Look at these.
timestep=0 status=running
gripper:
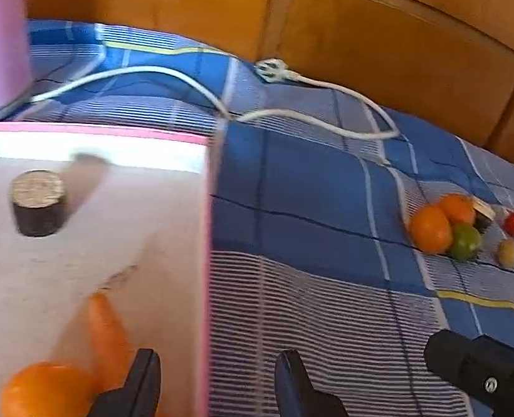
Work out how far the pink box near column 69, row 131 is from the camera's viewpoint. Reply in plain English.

That's 0.252 m.

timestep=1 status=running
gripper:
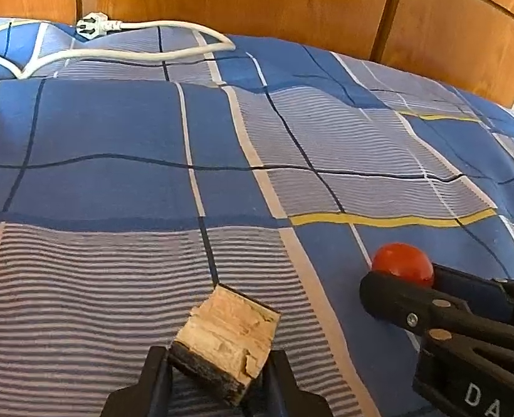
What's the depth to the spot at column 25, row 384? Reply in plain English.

0.096 m or so.

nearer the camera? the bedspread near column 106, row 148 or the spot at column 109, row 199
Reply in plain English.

The spot at column 109, row 199, by the look of it.

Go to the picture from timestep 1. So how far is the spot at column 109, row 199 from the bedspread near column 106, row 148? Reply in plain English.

I'd say 0.042 m.

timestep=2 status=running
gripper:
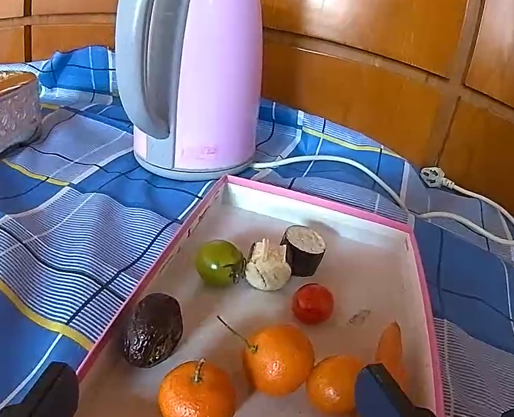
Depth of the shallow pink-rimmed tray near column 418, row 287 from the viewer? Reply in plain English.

About 0.274 m from the camera.

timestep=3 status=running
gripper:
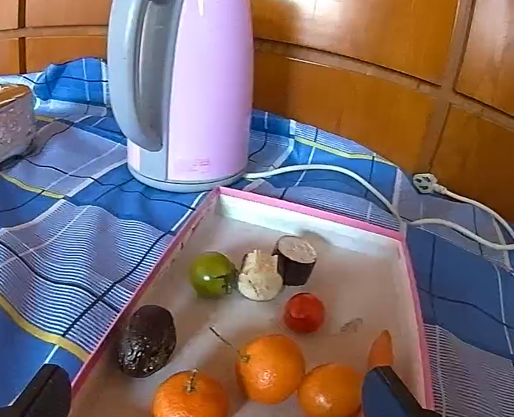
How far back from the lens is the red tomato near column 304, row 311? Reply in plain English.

It's roughly 0.250 m from the lens.

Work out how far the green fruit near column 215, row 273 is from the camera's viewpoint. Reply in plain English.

The depth is 0.256 m.

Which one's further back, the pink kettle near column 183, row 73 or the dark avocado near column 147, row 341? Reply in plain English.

The pink kettle.

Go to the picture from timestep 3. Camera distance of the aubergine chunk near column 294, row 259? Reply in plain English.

It's about 0.287 m away.

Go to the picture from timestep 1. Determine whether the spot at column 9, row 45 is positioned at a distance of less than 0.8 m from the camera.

yes

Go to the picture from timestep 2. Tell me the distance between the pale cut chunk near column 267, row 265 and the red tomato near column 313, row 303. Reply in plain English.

I'd say 0.041 m.

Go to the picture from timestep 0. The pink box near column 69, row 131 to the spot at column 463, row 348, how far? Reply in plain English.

0.271 m

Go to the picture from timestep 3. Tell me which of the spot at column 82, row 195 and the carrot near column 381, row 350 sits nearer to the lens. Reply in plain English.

The carrot near column 381, row 350 sits closer.

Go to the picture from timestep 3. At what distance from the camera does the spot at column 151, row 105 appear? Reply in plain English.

Maybe 0.354 m.

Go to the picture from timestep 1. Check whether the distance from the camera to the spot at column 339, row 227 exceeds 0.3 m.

no

